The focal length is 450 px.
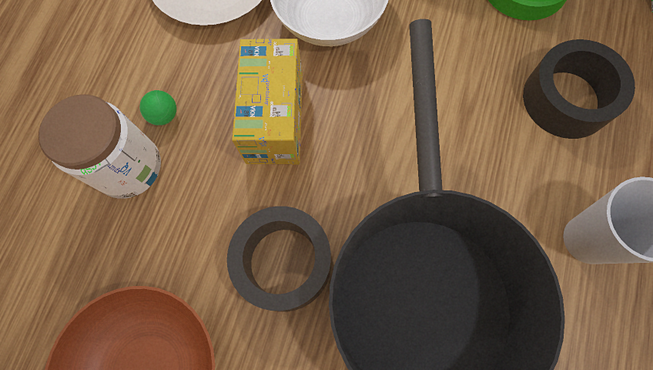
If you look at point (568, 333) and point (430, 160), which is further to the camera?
point (568, 333)

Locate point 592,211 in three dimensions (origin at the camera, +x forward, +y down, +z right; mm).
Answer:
(442, 26, 264)

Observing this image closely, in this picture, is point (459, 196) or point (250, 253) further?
point (250, 253)

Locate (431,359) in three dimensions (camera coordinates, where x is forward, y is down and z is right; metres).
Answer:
(0.472, 0.185, 0.111)

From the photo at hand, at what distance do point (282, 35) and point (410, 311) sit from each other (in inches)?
15.28

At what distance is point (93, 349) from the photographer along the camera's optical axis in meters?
0.476

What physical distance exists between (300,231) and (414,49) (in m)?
0.228

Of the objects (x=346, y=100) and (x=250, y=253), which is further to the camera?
(x=346, y=100)

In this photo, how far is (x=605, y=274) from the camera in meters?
0.496

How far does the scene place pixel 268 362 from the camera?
0.479 metres

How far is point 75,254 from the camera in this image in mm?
520

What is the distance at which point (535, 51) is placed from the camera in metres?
0.582

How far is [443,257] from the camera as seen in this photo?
19.80 inches

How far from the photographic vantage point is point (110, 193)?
510 millimetres

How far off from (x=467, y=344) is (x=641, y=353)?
0.601 ft

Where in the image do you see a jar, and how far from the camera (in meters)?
[99, 146], 0.433 meters

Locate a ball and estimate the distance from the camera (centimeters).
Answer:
(158, 107), 52.9 centimeters

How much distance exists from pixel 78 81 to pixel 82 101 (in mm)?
170

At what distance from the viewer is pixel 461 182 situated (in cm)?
53.2

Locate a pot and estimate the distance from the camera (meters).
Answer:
(443, 271), 0.498 meters
